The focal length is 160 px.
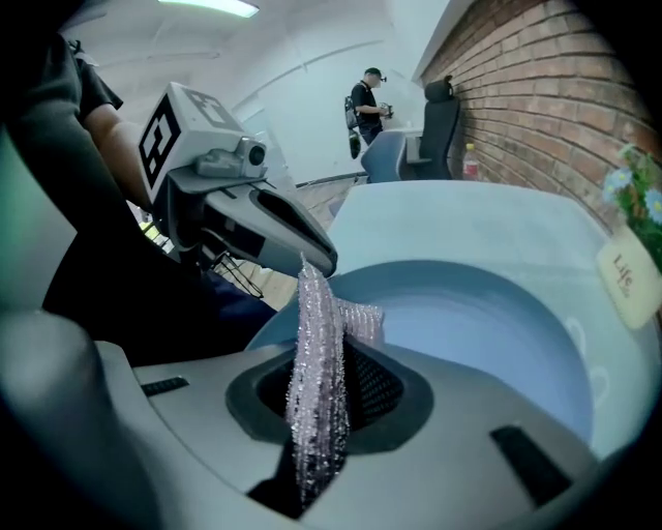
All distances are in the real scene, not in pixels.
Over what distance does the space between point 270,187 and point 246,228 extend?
0.074 metres

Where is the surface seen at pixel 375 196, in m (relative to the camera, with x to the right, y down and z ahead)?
(0.083, -0.128, 0.286)

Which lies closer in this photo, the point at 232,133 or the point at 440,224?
the point at 232,133

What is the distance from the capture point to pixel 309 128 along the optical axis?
2.280 metres

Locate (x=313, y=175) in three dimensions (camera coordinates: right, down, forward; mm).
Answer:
(-385, -1754, 2937)

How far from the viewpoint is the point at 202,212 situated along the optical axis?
88 millimetres

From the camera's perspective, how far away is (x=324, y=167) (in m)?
2.755

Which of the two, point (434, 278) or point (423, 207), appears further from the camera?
point (423, 207)

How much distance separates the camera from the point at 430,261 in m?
0.109

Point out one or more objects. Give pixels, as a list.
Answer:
- plate [486, 322]
- sparkly silver scrubber [319, 343]
- person [367, 105]

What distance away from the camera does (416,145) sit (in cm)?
134.8

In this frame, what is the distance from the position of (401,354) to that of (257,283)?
5.429ft

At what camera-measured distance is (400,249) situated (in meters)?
0.173

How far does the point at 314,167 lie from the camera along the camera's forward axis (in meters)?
2.802

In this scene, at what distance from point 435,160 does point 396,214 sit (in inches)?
40.57

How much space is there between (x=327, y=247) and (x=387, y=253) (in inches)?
3.22

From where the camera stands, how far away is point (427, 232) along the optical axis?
0.180 metres
